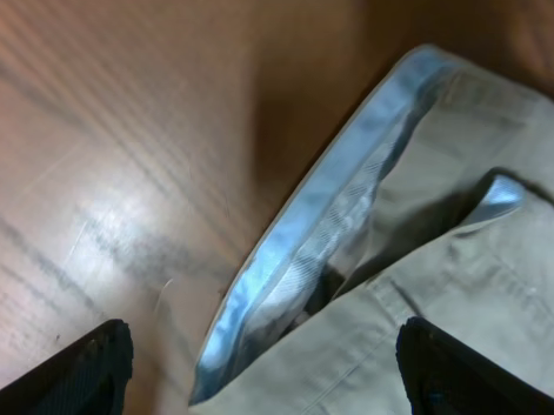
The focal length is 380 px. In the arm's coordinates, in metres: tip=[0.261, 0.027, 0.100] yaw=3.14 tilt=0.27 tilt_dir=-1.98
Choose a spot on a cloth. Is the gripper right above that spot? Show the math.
Cloth: pixel (513, 267)
Where the gripper would land: (241, 224)
Gap right in the picture ~ 0.148 m
Gap up in the picture ~ -0.023 m
Picture right, in the arm's axes = (cos(yaw), sin(yaw)) = (cos(3.14), sin(3.14)) = (-1.000, 0.002)
Picture up, in the arm's axes = (-sin(yaw), cos(yaw)) = (-0.002, -1.000)
Move = gap right * picture right + gap up * picture up = 0.148 * (-1.000, 0.002) + (-0.023) * (-0.002, -1.000) = (-0.148, 0.023) m
New position = tip + move = (0.261, 0.027) + (-0.148, 0.023) = (0.113, 0.050) m
Distance to move = sqrt((-0.148)**2 + 0.023**2) = 0.150 m
Lined up (within 0.02 m)? 0.150 >= 0.02, so no
